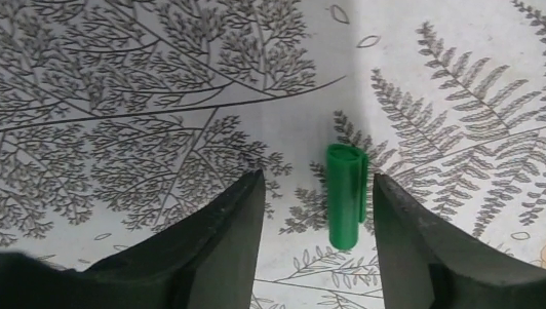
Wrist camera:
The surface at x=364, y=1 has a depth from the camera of 11.9 centimetres.
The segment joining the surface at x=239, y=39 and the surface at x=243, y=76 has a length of 1.2 centimetres.
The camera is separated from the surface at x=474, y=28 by 12.5 centimetres.
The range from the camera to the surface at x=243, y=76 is 13.1 centimetres.
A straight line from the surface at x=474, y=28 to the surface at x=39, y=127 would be 13.3 centimetres long.
